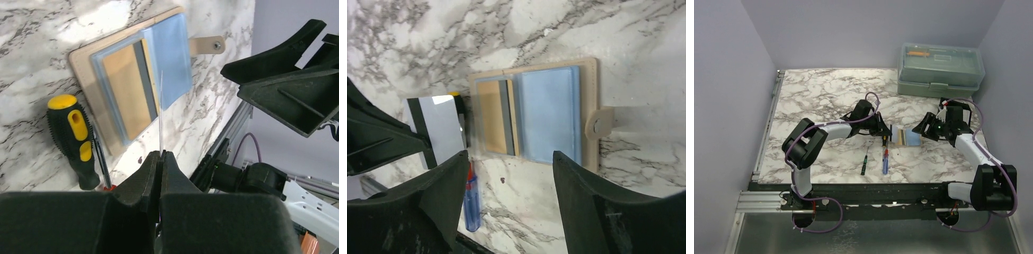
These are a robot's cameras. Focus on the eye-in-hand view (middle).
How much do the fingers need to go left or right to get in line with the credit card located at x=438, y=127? 7.9 cm to the left, more or less.
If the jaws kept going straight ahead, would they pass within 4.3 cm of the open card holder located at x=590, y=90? No.
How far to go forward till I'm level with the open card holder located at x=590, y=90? Looks like 6.0 cm.
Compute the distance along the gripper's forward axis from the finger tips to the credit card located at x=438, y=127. 6.2 cm.
